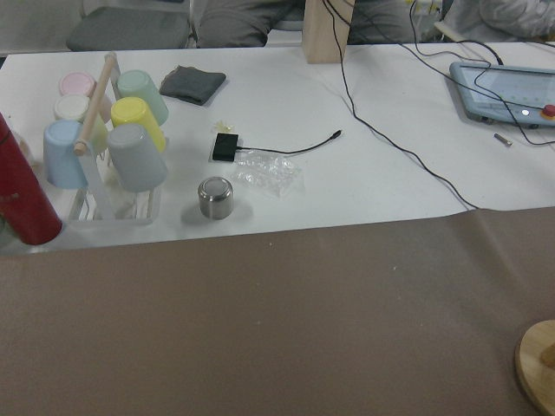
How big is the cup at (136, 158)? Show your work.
Actual size ≈ 10.3 cm
Edge pixels: (124, 124), (148, 190)
Apparent size = √((148 - 124)² + (190 - 124)²) = 70 px
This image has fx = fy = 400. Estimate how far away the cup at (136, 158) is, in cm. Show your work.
Depth = focal length · actual size / apparent size = 400 · 10.3 / 70 = 58.9 cm
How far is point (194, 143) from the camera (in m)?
0.828
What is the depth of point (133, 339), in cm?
44.0
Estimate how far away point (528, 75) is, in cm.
100.7
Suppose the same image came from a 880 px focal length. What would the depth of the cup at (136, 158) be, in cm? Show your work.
Depth = focal length · actual size / apparent size = 880 · 10.3 / 70 = 129.5 cm
